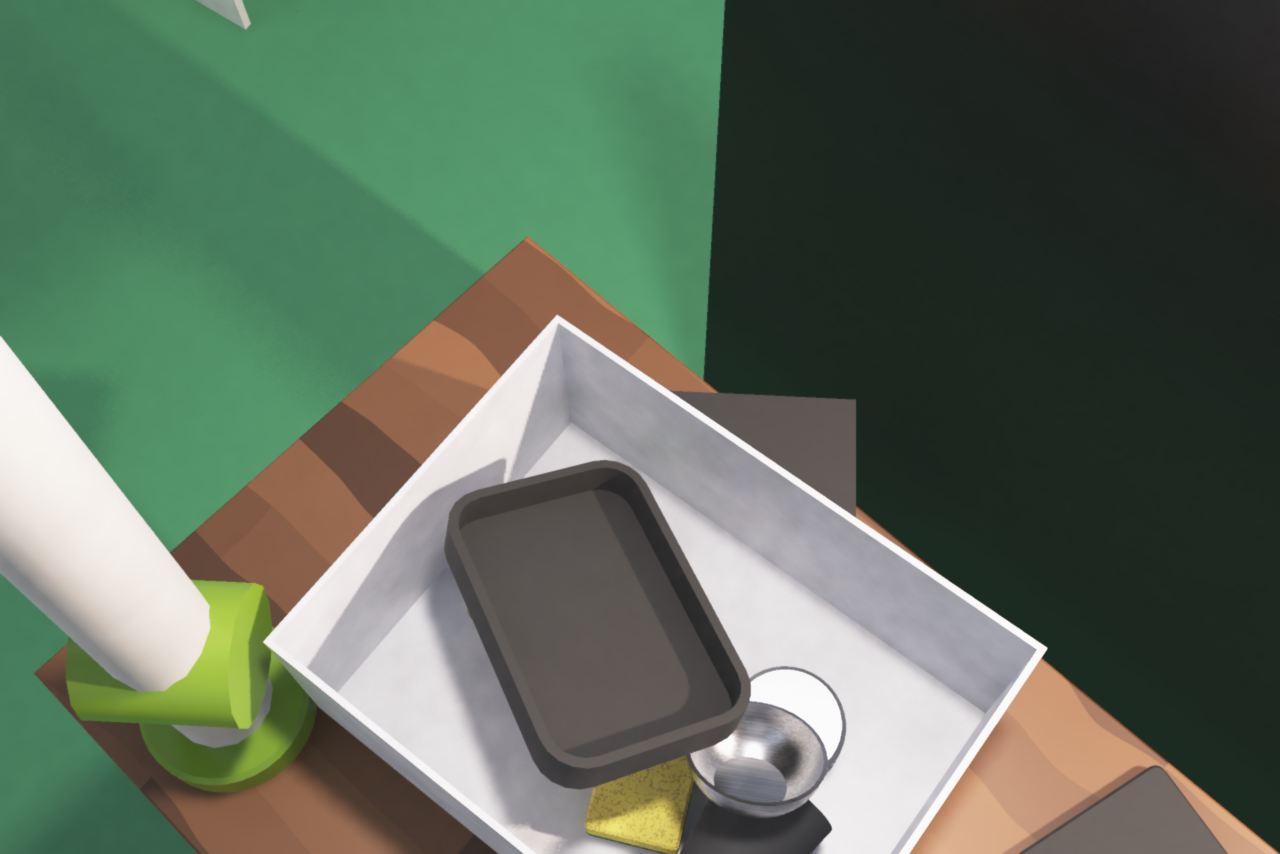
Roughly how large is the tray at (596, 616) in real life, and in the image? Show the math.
Physical span: about 22.1 cm
Edge pixels: (536, 475), (660, 763)
Span in pixels = sqrt((660 - 536)^2 + (763 - 475)^2) = 314 px
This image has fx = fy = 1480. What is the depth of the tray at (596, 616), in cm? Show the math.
Depth = focal length * physical span / span in pixels = 1480 * 22.1 / 314 = 104.2 cm
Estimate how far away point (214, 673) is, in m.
0.915
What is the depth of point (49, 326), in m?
2.266
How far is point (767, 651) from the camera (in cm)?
111.2
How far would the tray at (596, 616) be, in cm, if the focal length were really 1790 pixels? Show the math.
Depth = focal length * physical span / span in pixels = 1790 * 22.1 / 314 = 126.0 cm
